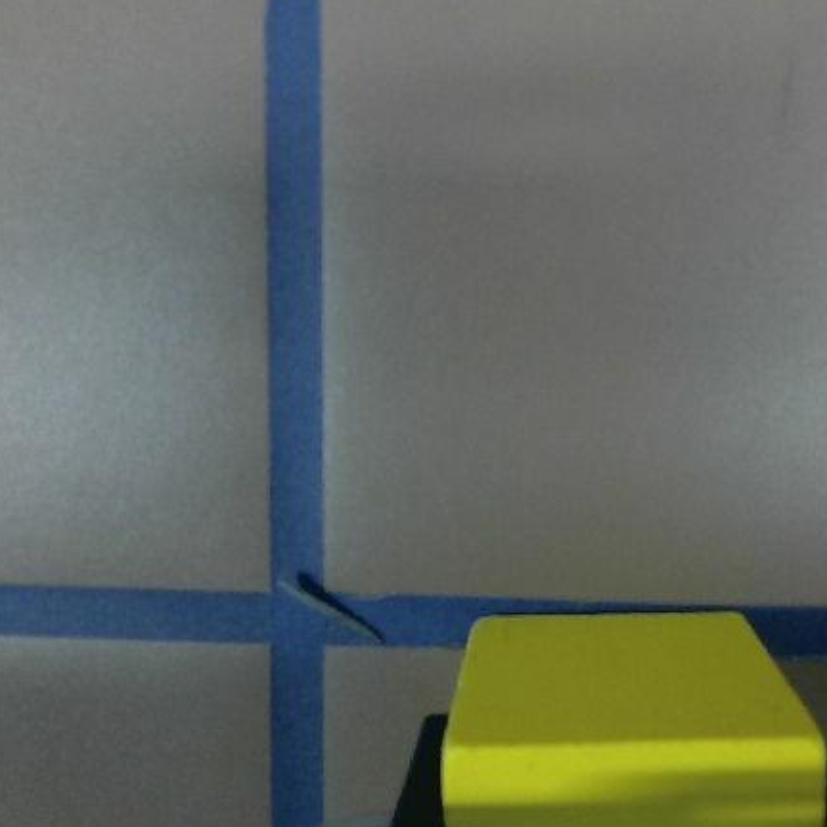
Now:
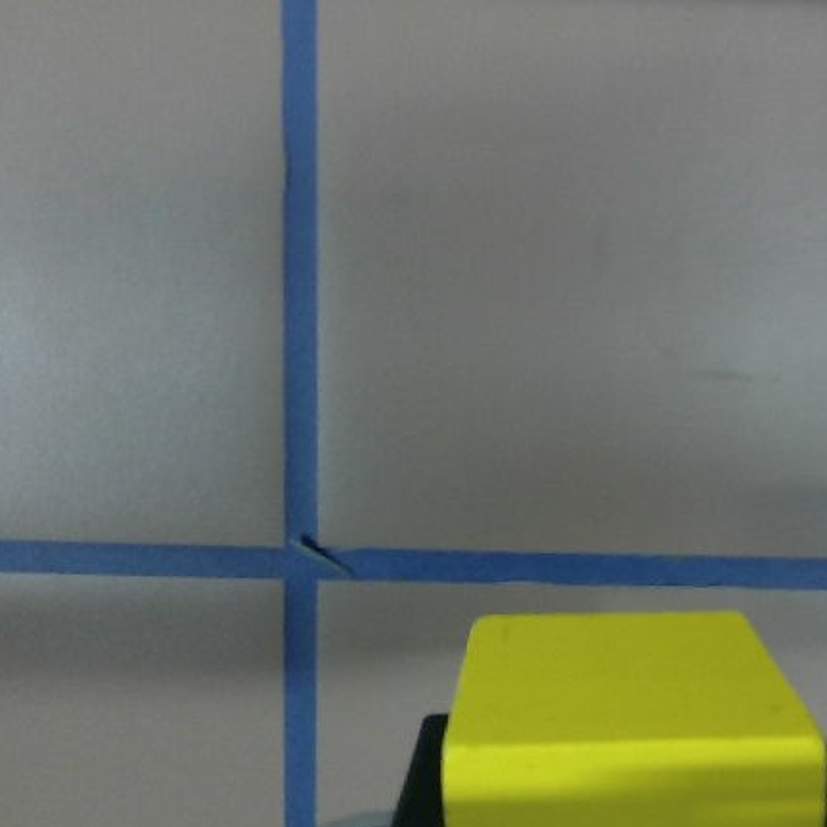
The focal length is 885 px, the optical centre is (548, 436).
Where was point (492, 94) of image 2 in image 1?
out of view
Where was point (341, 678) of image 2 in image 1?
hidden
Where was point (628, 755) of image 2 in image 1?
moved
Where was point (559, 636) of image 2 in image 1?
moved
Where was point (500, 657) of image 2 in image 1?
moved
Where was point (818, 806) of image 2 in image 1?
on the gripper
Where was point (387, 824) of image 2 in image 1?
on the gripper
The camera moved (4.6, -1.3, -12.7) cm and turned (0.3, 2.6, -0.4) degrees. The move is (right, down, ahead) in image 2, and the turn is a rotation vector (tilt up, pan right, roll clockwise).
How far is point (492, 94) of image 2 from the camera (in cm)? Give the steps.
Match in image 1: out of view, so can't triangulate
Depth ≈ 27.7 cm
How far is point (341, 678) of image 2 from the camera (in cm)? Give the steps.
Match in image 1: hidden, so can't triangulate
Depth ≈ 29.0 cm
